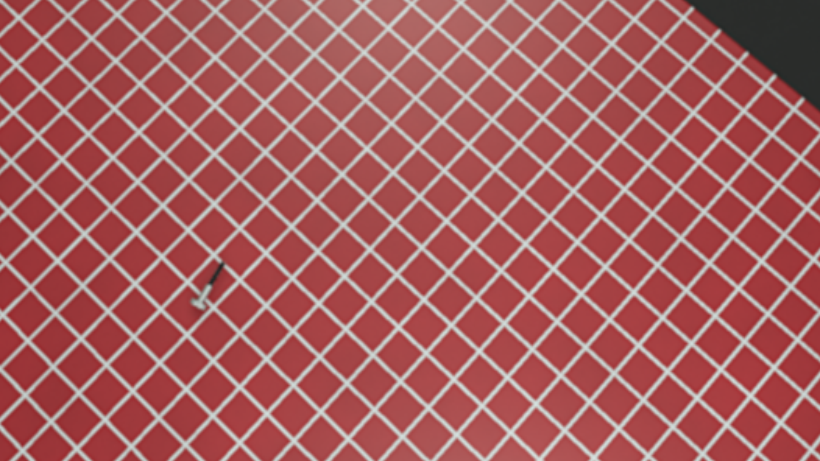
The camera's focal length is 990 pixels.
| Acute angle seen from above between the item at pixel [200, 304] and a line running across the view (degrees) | 61° |
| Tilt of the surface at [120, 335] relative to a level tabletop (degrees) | 0° |
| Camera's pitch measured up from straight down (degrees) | 9° |
